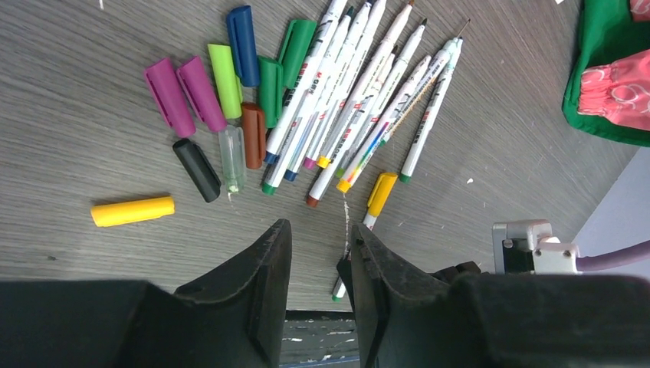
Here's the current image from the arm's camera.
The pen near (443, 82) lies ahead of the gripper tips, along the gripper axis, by 167 mm.
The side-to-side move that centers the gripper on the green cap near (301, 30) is 11 mm to the left.
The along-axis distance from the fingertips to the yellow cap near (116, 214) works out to 23 mm.
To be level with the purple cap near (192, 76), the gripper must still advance 72 mm.
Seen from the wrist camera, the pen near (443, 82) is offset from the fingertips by 104 mm to the right.
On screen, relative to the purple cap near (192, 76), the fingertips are lower.
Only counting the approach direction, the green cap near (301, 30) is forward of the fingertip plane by 112 mm.
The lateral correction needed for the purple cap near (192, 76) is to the left.
